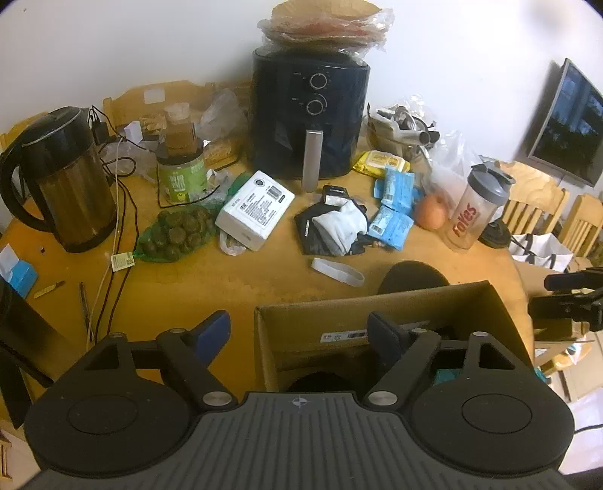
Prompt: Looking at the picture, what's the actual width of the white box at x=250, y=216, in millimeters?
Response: Around 83mm

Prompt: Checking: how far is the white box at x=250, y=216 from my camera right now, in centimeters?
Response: Around 43.1cm

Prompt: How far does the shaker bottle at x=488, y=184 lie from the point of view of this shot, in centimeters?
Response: Around 39.2cm

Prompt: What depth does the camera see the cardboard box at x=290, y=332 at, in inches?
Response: Around 9.4in

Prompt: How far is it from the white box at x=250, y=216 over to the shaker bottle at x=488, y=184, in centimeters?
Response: Around 41.0cm

